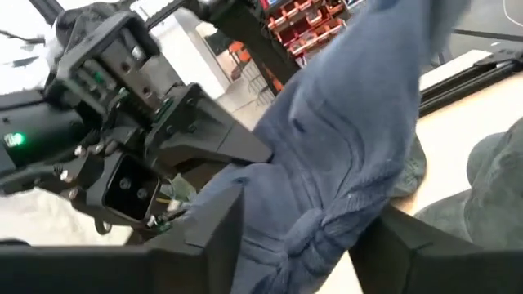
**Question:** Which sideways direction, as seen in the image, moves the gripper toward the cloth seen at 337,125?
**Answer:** Right.

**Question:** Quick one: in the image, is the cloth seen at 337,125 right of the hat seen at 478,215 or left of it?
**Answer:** Left.

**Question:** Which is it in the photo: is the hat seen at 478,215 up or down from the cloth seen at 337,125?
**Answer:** Down.

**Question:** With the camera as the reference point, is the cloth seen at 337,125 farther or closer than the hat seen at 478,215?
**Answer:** Closer.

